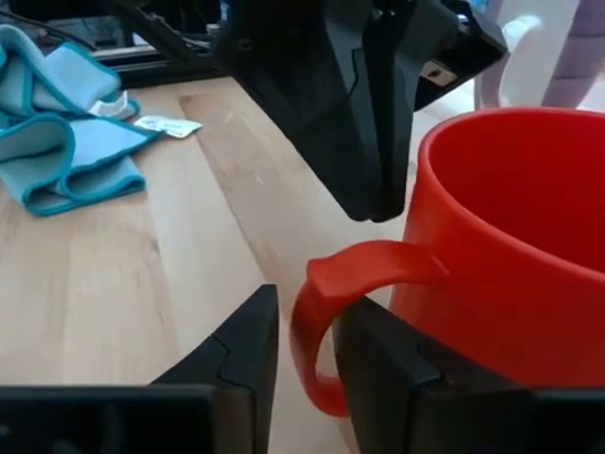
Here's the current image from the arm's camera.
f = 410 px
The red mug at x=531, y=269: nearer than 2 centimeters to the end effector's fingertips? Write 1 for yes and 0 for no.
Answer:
0
